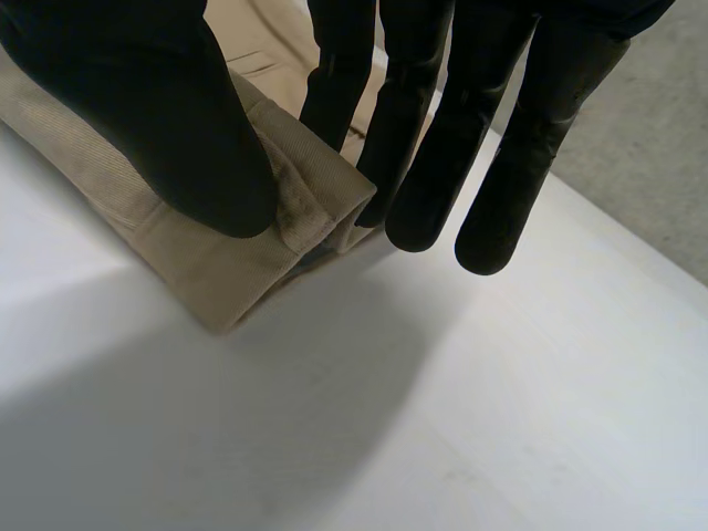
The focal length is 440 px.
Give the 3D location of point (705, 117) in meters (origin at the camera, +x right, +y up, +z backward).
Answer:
(0.407, 0.165, -0.495)

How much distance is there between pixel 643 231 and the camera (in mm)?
556

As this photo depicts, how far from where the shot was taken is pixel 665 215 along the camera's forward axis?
540 millimetres

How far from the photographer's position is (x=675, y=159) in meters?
0.52

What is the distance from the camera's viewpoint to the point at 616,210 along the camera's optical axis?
0.57 m

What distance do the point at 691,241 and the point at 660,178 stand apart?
0.09 meters

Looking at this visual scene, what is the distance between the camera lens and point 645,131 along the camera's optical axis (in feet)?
1.73

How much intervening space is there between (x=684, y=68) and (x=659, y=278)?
0.24 m

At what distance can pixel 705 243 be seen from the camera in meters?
0.53

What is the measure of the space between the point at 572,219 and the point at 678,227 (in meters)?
0.17

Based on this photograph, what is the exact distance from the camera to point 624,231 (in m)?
0.55

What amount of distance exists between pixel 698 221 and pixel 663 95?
15.8 cm

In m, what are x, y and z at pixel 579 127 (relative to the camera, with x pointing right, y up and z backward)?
(0.298, 0.175, -0.564)

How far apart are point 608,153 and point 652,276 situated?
0.18m

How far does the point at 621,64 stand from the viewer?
1.713 ft

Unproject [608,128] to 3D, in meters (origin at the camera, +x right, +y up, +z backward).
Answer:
(0.327, 0.168, -0.546)

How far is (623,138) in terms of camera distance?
0.54 metres

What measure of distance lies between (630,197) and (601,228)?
87 mm
